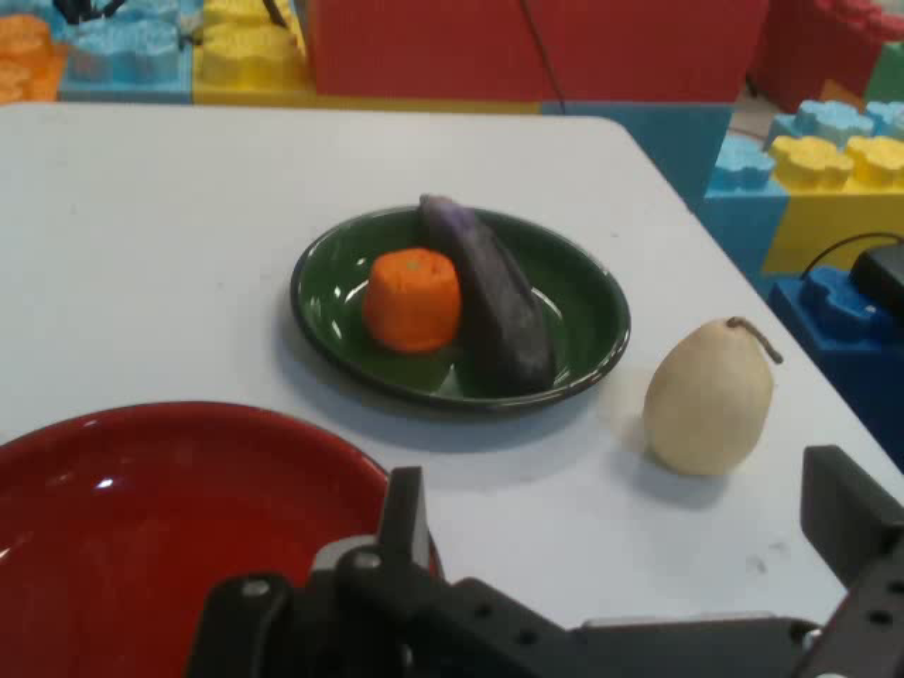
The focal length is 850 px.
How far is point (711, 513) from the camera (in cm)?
47.9
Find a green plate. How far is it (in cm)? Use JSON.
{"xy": [582, 297], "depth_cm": 60.5}
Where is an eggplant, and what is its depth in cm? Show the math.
Location: (506, 338)
Endpoints: (462, 300), (525, 277)
Apparent size = √((525 - 462)² + (300 - 277)²) = 67 px
Actual size ≈ 4.4 cm
Depth = focal length × actual size / apparent size = 850 × 4.4 / 67 = 55.8 cm
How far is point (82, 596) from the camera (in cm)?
38.6
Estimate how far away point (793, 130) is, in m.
1.562
